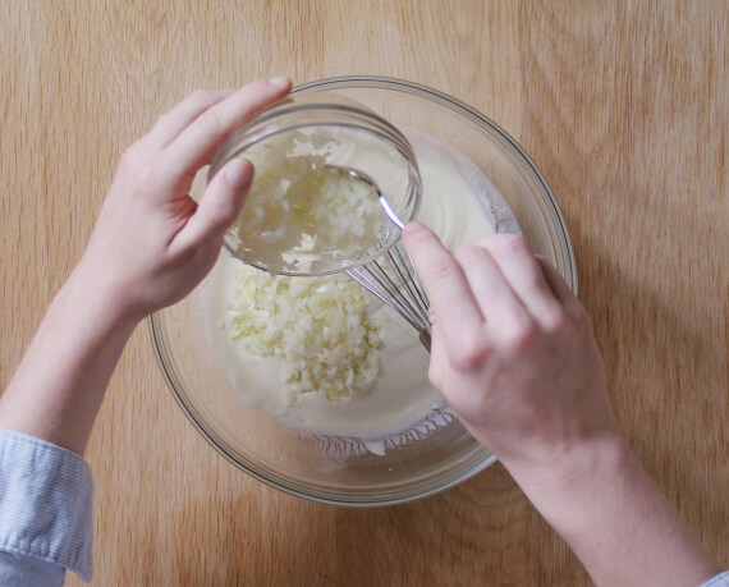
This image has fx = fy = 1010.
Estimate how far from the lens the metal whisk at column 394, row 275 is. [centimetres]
66.7
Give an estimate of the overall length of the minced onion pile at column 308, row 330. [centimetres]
10.8
